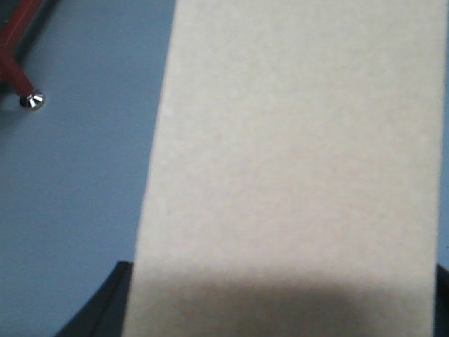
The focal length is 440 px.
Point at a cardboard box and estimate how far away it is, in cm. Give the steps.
Position in the image: (295, 147)
Edge pixels: (149, 176), (438, 190)
Size in the image = sqrt((438 - 149)^2 + (190 - 176)^2) = 289 px
True size ≈ 5.5 cm
Depth = focal length * true size / size in the image = 440 * 5.5 / 289 = 8.4 cm
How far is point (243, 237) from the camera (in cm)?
8.2
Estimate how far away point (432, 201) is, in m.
0.08
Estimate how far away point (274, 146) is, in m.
0.09
